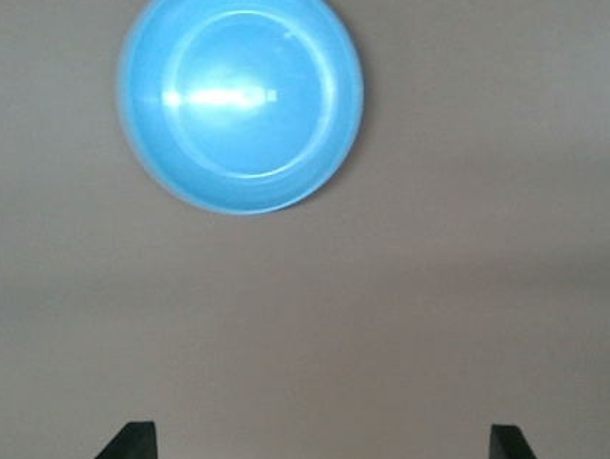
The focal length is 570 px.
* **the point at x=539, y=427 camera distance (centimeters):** 52
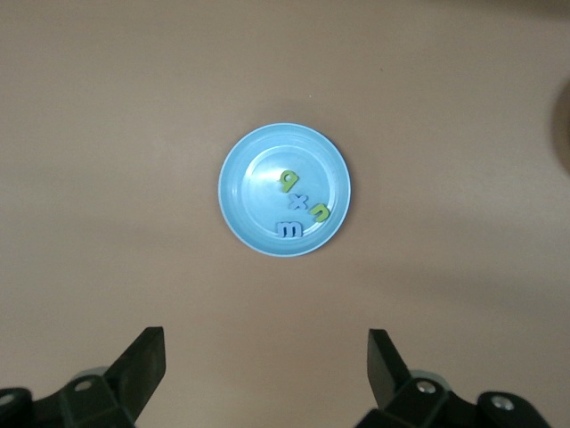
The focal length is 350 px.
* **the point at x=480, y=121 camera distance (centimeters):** 50
